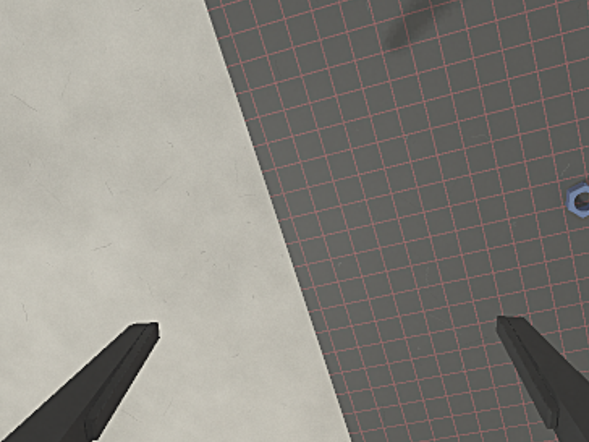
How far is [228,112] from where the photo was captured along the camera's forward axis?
289 mm

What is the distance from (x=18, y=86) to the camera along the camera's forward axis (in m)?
0.307

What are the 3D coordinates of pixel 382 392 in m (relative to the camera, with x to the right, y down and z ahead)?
(0.046, 0.088, 0.317)

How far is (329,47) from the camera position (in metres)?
0.270

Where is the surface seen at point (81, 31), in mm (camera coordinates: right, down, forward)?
(-93, -84, 292)

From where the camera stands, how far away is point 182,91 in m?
0.291

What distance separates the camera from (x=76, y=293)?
33.7 cm

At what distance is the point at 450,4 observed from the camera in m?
0.253

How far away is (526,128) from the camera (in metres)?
0.262

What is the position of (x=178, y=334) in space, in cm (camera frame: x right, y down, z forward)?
(-5.9, 5.9, 33.2)

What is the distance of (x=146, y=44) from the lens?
287mm

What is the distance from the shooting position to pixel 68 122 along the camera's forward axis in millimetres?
307
